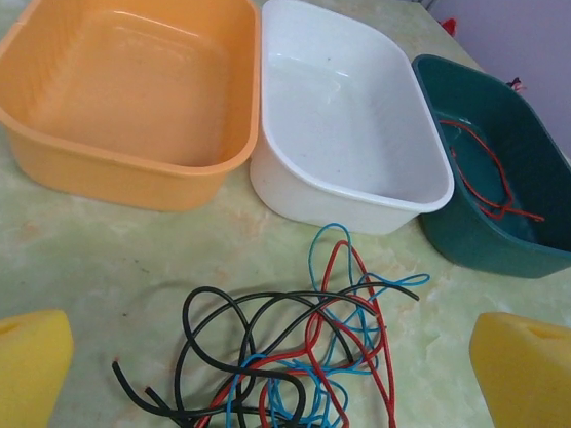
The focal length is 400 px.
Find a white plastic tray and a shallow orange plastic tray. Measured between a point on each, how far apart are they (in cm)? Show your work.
White plastic tray: pixel (349, 153), depth ≈ 39.4 cm
Shallow orange plastic tray: pixel (120, 83), depth ≈ 34.0 cm
Difference across the image ≈ 21.2 cm
Depth difference = 39.4 - 34.0 = 5.4 cm
Total distance = sqrt(difference across the image^2 + depth difference^2) = sqrt(21.2^2 + 5.4^2) = 21.9 cm
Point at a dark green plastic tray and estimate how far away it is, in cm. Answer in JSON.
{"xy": [514, 245], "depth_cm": 30.1}
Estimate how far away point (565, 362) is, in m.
0.07
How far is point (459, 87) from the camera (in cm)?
47.7
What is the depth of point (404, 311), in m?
0.31
